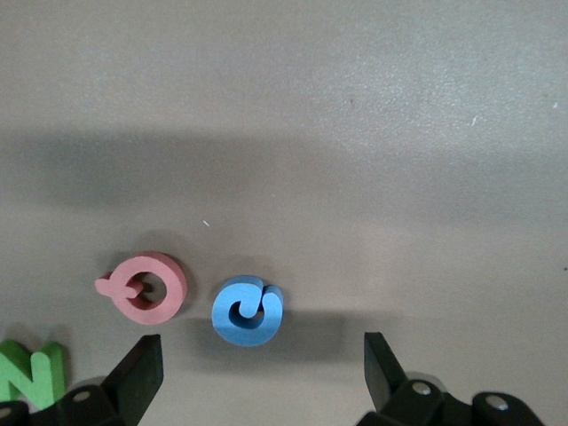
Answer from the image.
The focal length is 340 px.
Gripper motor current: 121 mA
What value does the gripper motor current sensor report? 121 mA
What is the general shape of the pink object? A ring with a short tail
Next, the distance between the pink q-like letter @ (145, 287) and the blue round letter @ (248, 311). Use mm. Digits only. 50
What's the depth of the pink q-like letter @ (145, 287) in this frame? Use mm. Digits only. 157
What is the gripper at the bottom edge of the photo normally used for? Grasping and holding objects
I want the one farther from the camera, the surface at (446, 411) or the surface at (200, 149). surface at (200, 149)
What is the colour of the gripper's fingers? Black
